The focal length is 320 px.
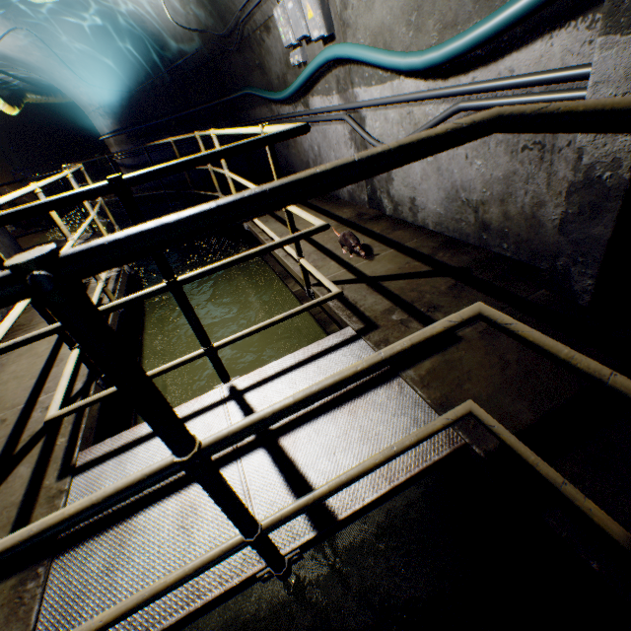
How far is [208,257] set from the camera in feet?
22.3

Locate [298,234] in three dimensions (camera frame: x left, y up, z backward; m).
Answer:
(0.10, 0.46, -1.77)

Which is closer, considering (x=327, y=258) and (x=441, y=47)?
(x=441, y=47)

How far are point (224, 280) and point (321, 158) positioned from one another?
262 cm

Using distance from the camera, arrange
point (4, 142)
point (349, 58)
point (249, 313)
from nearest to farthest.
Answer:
1. point (349, 58)
2. point (249, 313)
3. point (4, 142)

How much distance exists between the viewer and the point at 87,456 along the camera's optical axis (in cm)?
179

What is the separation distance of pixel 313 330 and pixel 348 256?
1.02m

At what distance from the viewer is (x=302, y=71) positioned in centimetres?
413

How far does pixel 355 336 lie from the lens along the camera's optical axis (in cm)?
212

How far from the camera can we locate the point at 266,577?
118cm

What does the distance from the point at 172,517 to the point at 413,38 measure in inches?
136

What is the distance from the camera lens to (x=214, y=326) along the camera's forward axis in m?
4.47

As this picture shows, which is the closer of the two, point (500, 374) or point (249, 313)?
point (500, 374)

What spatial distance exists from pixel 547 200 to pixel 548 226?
17 cm

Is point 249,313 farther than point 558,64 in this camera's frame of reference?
Yes

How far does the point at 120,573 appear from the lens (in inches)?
49.8

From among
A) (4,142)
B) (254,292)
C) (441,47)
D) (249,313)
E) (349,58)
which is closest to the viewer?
(441,47)

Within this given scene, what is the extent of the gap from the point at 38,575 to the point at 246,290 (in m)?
4.13

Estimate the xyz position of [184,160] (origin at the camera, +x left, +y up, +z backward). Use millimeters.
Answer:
(579, 689, -1399)

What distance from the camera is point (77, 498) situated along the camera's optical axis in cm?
158

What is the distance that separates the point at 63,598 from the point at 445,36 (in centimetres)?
368

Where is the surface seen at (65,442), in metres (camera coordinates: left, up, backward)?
(1.50, -0.76, -1.90)

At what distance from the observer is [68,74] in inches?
299
